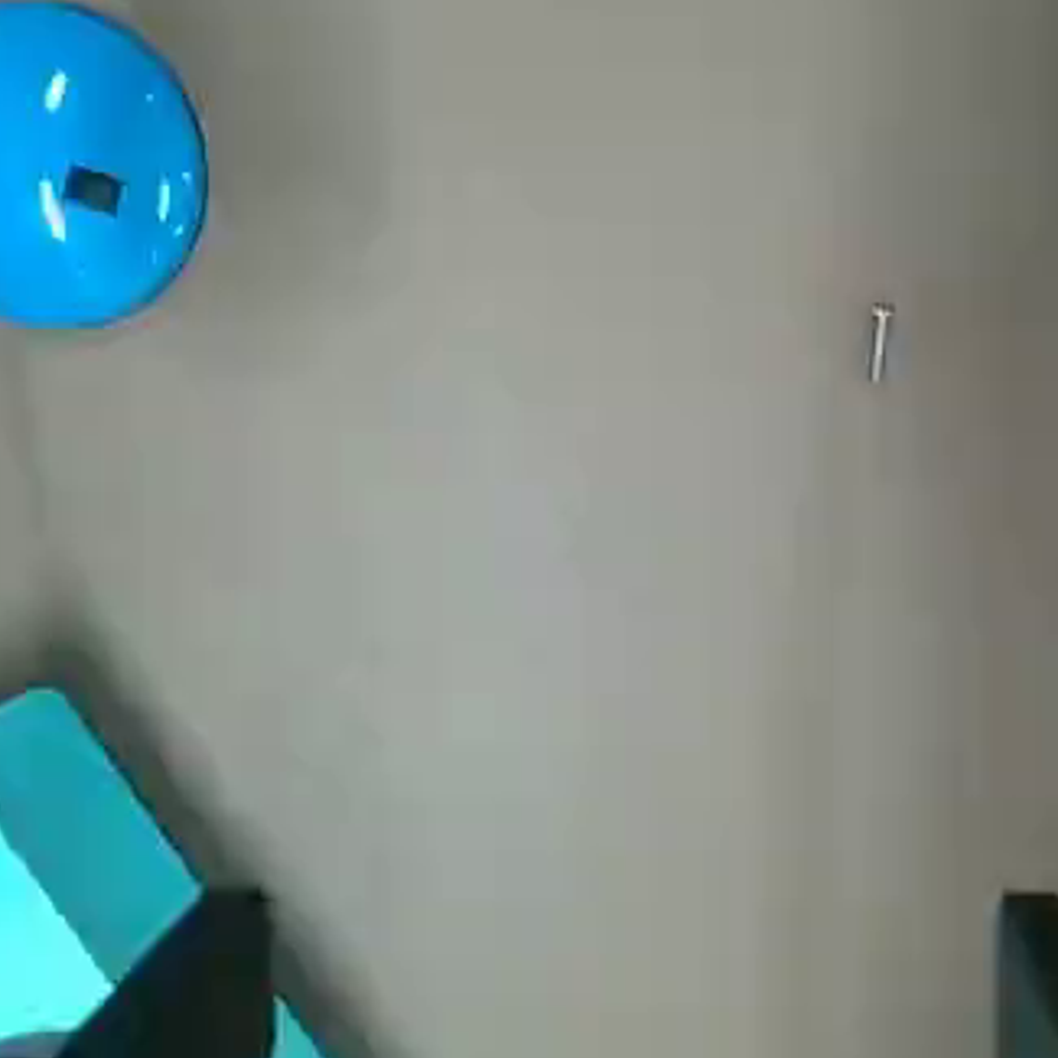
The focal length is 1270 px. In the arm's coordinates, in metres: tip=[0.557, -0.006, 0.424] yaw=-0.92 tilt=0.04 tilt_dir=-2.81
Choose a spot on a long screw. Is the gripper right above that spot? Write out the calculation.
Long screw: pixel (880, 343)
Spot straight below the gripper: (716, 464)
Offset right in the image ≈ 0.073 m
Offset up in the image ≈ 0.055 m
Image right, in the arm's axes = (cos(yaw), sin(yaw)) = (cos(-0.92), sin(-0.92)) = (0.606, -0.796)
Image up, in the arm's axes = (-sin(yaw), cos(yaw)) = (0.796, 0.606)
Move = offset right × image right + offset up × image up = 0.073 × (0.606, -0.796) + 0.055 × (0.796, 0.606) = (0.088, -0.025) m
Target = tip + move = (0.557, -0.006) + (0.088, -0.025) = (0.645, -0.031) m
Length of the move = √(0.088² + (-0.025)²) = 0.091 m
Lined up (within 0.02 m)? 0.091 ≥ 0.02, so no
